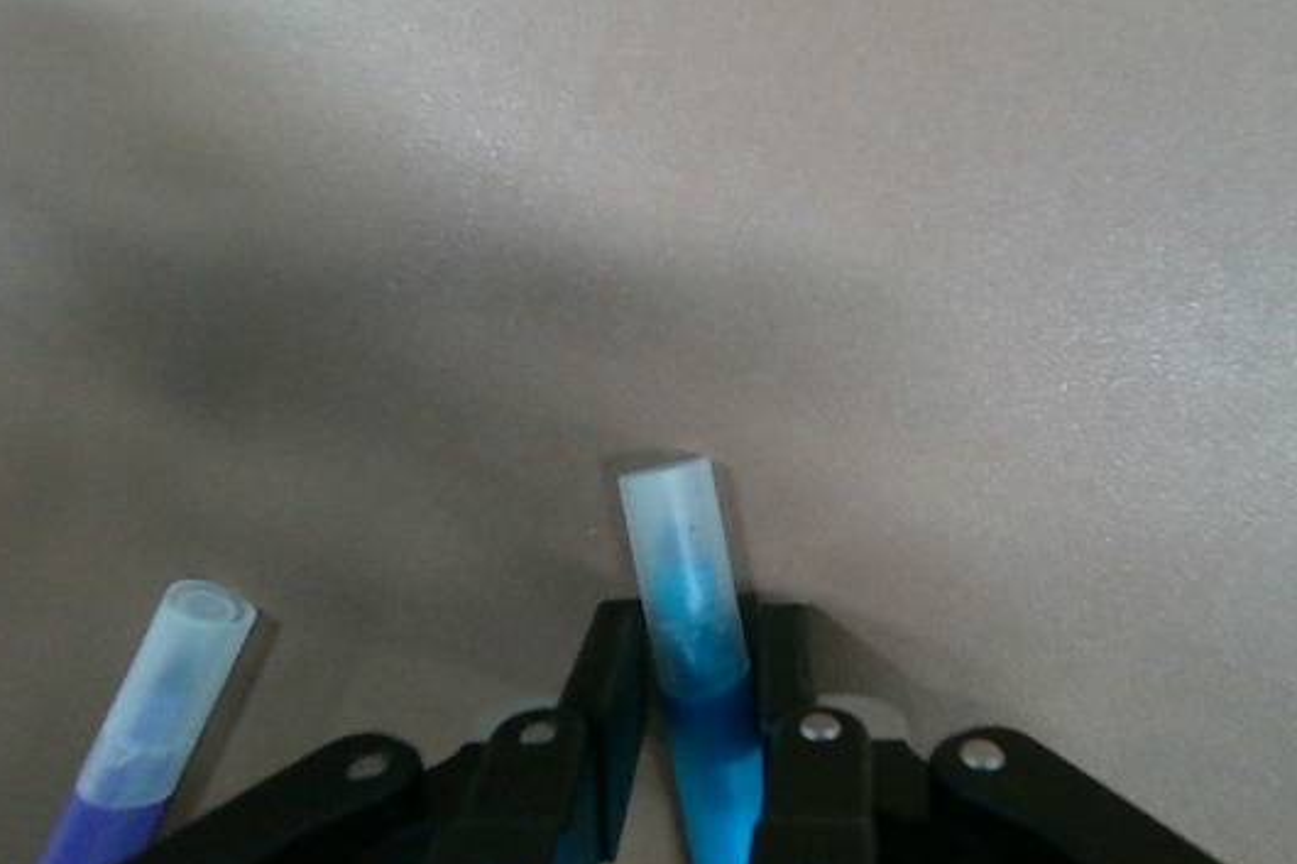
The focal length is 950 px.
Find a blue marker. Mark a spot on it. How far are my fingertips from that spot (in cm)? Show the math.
Where the fingertips would meet: pixel (697, 654), depth ≈ 16.4 cm
Blue marker: pixel (157, 715), depth ≈ 15.5 cm
Ahead = object depth − fingertip depth = 15.5 − 16.4 = -0.9 cm
Right of the fingertips ≈ -8.9 cm
Down from the fingertips ≈ 0.7 cm
Straight-line distance = √(ahead² + right² + down²) = √((-0.9)² + (-8.9)² + 0.7²) = 9.0 cm
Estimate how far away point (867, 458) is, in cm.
15.6
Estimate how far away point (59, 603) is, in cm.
16.7
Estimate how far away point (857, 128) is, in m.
0.16
